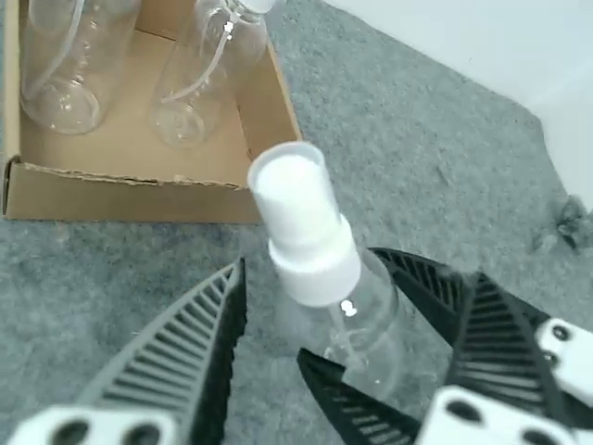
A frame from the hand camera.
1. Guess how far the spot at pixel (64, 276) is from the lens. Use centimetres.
19.3
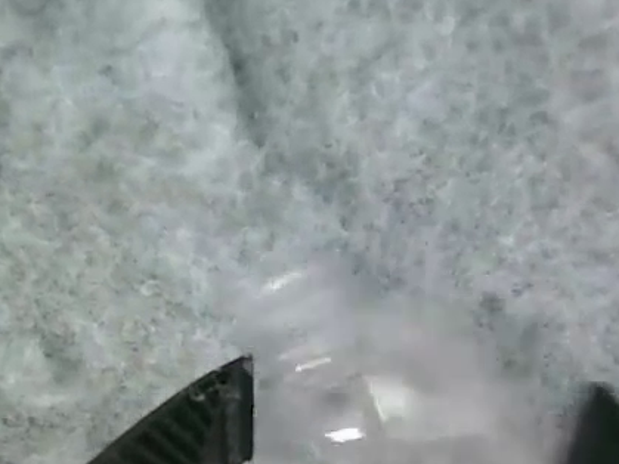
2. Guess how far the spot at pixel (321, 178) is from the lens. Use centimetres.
12.5
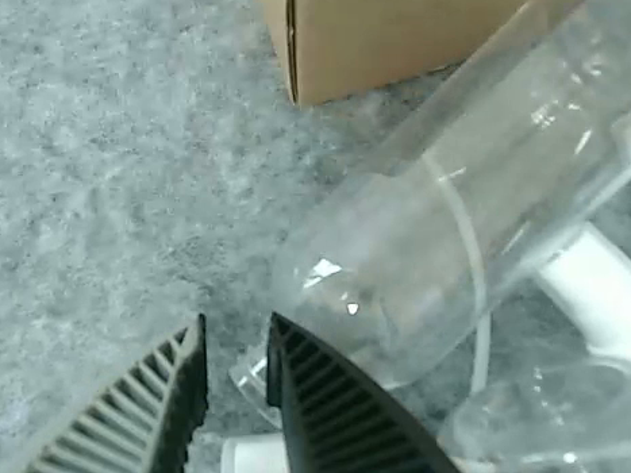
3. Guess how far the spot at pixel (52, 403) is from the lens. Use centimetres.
14.6
